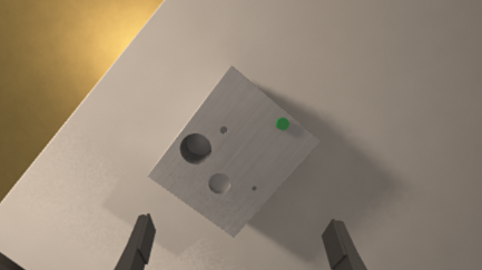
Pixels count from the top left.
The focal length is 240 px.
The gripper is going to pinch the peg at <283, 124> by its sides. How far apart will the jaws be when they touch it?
12mm

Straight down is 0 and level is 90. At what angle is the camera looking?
9°

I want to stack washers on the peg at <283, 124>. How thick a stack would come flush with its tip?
7mm

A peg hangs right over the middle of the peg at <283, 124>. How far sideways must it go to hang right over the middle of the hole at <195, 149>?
87mm

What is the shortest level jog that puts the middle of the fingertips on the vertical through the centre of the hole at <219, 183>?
24mm

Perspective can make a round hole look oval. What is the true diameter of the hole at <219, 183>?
23mm

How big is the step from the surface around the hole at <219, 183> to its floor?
8mm

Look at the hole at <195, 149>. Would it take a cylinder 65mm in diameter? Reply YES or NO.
NO

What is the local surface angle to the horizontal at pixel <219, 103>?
0°

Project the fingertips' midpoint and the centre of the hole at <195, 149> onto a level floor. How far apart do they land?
40mm

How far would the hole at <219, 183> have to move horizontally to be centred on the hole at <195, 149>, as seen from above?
43mm

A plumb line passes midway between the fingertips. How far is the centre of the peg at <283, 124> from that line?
63mm

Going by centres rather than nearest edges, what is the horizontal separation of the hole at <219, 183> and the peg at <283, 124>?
86mm

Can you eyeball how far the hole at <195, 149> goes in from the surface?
43mm

